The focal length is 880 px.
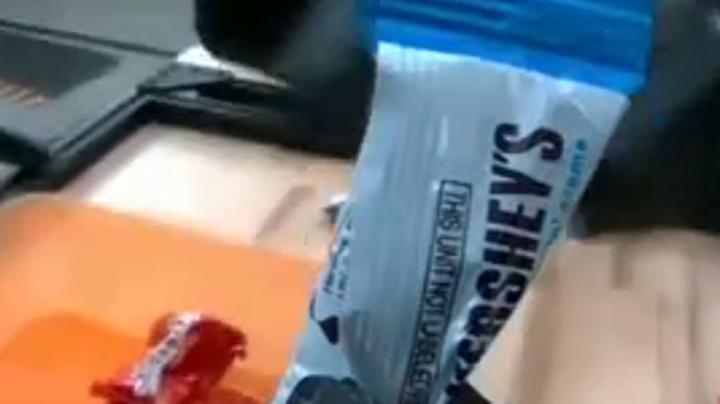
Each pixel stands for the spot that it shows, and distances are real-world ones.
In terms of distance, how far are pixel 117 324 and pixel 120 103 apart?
27.2cm

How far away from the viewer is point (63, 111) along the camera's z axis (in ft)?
9.161

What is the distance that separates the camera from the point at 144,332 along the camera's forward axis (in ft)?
1.462

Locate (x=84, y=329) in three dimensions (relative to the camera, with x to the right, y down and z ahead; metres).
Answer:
(-0.144, 0.067, 0.446)

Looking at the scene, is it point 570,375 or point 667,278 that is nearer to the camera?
point 570,375

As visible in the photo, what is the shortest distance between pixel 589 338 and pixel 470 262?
0.421 m

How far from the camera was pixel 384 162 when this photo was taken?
9.1 centimetres

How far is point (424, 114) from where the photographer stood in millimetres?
89

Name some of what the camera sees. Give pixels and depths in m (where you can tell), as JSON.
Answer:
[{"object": "blue-and-white bar", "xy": [457, 230], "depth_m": 0.089}, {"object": "orange tray", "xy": [25, 348]}]

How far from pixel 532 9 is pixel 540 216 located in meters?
0.021

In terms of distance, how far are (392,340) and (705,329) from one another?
458 millimetres

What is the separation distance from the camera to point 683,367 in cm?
47.1

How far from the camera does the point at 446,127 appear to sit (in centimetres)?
8.8

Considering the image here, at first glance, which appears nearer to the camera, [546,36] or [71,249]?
[546,36]

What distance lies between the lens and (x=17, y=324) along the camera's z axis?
0.440 m

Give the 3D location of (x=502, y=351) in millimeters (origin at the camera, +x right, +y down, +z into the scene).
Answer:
(76, 81, 471)

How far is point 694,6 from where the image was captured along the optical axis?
0.128 metres

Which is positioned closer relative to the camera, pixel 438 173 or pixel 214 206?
pixel 438 173
